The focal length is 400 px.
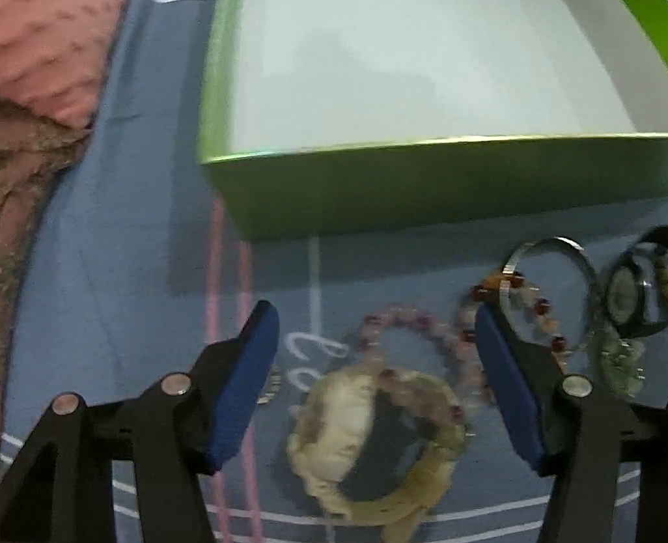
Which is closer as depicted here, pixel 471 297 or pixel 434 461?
pixel 434 461

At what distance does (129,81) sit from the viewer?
200mm

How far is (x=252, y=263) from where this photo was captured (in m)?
0.178

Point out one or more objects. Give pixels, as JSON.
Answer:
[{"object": "pale bangle", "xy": [375, 448]}]

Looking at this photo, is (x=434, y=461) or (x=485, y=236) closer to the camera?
(x=434, y=461)

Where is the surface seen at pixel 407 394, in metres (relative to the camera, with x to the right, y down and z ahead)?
(0.024, 0.042, 0.129)

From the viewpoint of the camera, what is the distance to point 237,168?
115mm

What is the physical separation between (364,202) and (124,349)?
128mm

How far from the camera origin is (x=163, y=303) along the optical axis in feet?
0.566

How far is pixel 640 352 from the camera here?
0.166 meters

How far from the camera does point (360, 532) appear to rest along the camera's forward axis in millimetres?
148

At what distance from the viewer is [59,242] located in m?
0.177

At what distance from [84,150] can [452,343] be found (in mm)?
215

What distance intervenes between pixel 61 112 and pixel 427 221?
0.675ft

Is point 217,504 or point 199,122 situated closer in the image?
point 217,504

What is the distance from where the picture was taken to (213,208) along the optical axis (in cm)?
18.4

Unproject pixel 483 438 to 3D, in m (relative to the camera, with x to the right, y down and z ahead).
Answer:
(0.063, 0.076, 0.159)

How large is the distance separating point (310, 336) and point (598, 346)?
0.140 meters
